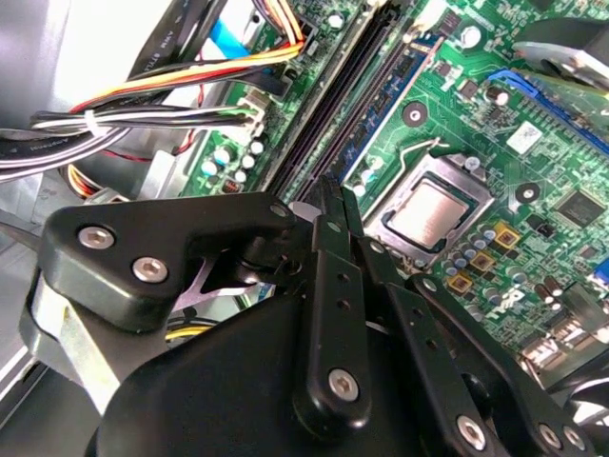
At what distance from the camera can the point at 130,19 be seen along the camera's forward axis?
0.595 feet

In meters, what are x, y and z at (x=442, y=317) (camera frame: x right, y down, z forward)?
(0.042, 0.027, 0.112)

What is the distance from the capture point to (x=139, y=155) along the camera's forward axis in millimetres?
213

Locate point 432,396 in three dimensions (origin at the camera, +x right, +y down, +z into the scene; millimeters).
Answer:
(25, 33, 72)

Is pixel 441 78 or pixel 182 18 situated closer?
pixel 182 18

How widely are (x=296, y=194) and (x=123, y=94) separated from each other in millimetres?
94

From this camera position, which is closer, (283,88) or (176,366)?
(176,366)

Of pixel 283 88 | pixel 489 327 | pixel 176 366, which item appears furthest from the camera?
pixel 489 327

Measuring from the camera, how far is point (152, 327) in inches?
2.92

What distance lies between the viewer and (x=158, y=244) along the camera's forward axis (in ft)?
0.267

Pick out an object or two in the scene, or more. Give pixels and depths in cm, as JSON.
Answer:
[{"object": "thin blue-green stick", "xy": [385, 119], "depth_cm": 18.0}, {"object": "CPU socket", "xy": [433, 209], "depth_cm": 19.7}]

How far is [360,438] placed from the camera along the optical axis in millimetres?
66

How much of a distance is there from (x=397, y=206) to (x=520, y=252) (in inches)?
3.13

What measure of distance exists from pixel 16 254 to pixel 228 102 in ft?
0.373

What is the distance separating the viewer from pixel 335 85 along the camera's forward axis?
0.171 metres

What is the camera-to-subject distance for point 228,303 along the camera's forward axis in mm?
259

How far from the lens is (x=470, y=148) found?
18.5 cm

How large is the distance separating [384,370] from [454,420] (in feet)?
0.060
